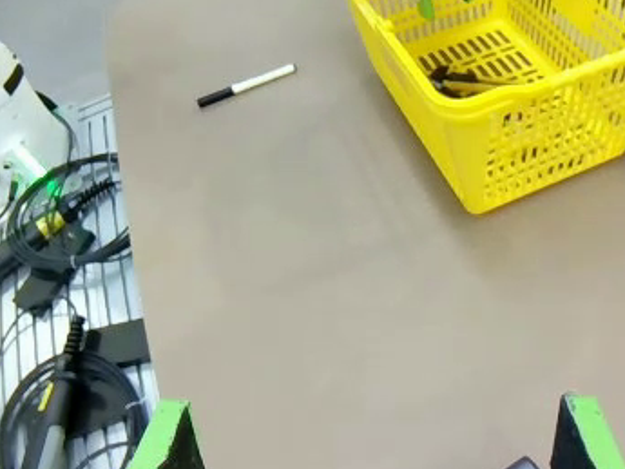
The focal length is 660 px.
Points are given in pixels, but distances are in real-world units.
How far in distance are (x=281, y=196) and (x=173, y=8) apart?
0.487m

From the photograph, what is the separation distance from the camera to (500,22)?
0.797 m

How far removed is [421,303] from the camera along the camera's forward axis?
1.980 ft

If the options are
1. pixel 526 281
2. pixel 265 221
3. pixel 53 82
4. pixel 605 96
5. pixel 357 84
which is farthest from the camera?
pixel 53 82

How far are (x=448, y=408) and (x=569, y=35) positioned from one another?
433 millimetres

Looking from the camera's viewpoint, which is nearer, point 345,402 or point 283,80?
point 345,402

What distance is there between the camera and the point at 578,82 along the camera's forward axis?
0.490 m

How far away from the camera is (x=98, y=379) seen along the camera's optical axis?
784mm

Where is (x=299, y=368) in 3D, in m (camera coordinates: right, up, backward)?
(-0.013, -0.123, -0.593)

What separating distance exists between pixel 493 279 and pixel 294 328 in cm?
19.4

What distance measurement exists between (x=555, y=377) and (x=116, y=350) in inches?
21.20

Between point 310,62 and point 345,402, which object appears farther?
point 310,62

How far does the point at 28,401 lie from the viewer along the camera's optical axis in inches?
30.79

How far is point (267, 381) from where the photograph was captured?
594 millimetres

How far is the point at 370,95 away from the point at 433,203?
19.2 centimetres

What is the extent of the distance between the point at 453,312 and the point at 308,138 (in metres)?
0.288

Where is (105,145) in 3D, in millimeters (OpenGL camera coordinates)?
(-351, 147, -1067)

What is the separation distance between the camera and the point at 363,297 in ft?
2.039

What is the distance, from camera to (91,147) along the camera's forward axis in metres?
1.077

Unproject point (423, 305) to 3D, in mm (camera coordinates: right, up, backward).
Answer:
(102, -66, -603)

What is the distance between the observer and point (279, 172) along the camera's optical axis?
2.433 feet

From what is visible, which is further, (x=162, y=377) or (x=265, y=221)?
(x=265, y=221)

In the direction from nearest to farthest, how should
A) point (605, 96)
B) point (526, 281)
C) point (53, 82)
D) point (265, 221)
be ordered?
point (605, 96), point (526, 281), point (265, 221), point (53, 82)
